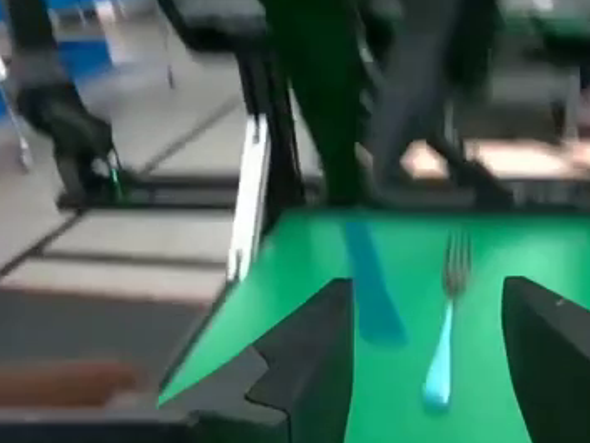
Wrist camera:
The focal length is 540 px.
Q1. How much distance separates the camera from the spot at (39, 194)?
Options: 5 ft | 10 ft
A1. 10 ft

Q2. Depth of the spot at (450, 378) from the viewer? Round it.
A2. 1 ft

Q3. What is the Euclidean distance between the spot at (193, 269) and the spot at (233, 268)?
Options: 5 ft | 11 ft | 1 ft | 3 ft
A3. 5 ft

Q4. Nearer to camera: the spot at (233, 268), or the spot at (193, 269)?
Options: the spot at (193, 269) | the spot at (233, 268)
A4. the spot at (233, 268)

Q5. Of the spot at (208, 201) and the spot at (44, 159), which one is farther from the camera?
Options: the spot at (208, 201) | the spot at (44, 159)
A5. the spot at (44, 159)

Q6. Give me the depth of the spot at (204, 228).
Options: 11 ft | 8 ft
A6. 8 ft

